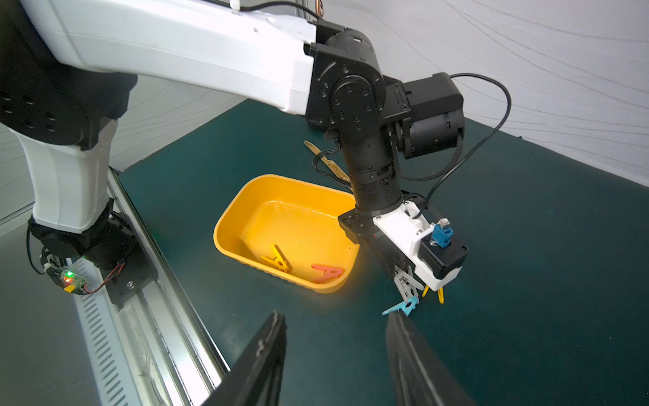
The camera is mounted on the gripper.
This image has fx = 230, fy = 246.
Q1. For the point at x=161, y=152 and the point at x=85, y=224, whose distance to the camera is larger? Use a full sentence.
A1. Given the point at x=161, y=152 and the point at x=85, y=224, the farther one from the lens is the point at x=161, y=152.

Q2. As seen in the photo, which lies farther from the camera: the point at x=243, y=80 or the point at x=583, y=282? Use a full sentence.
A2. Between the point at x=243, y=80 and the point at x=583, y=282, the more distant from the lens is the point at x=583, y=282.

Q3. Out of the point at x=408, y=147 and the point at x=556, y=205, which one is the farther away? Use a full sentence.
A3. Between the point at x=408, y=147 and the point at x=556, y=205, the greater distance from the camera belongs to the point at x=556, y=205.

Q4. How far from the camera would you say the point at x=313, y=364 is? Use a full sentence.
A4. From where the picture was taken, the point at x=313, y=364 is about 322 mm away.

